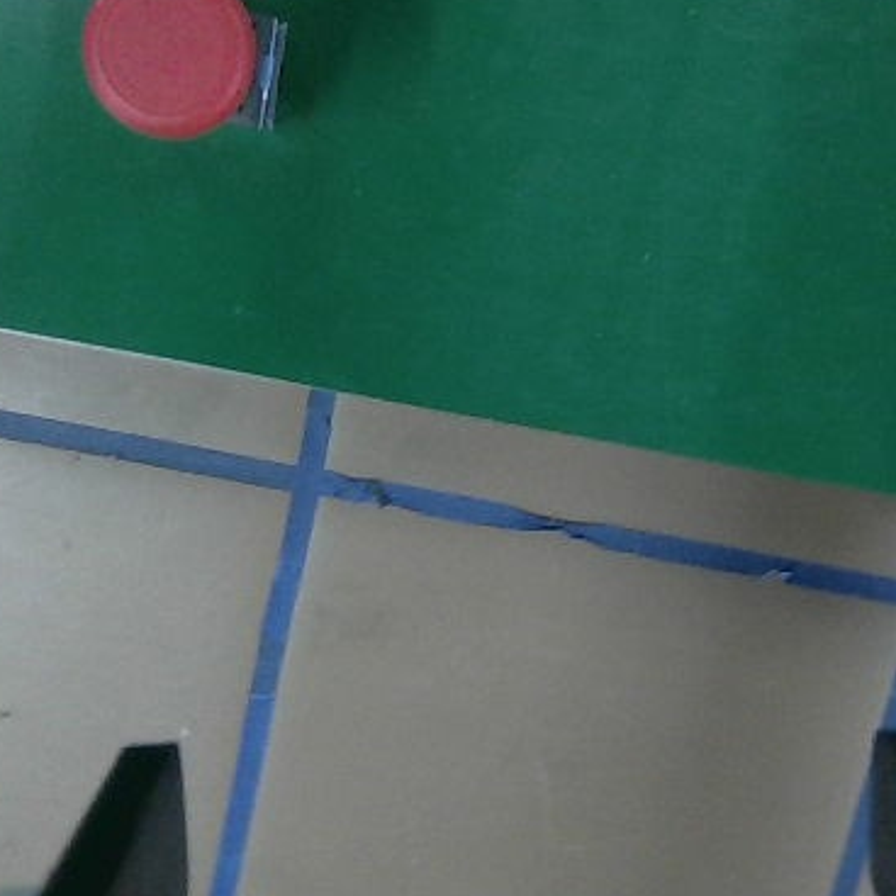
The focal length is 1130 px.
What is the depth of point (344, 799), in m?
0.432
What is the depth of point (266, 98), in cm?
32.0
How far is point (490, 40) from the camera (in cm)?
31.9
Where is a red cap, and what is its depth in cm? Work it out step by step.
Pixel: (169, 30)
Edges: (84, 48), (256, 48)
Apparent size = 256 - 84 = 172 px
True size ≈ 4.2 cm
Distance from the camera = focal length * true size / apparent size = 1130 * 4.2 / 172 = 27.6 cm
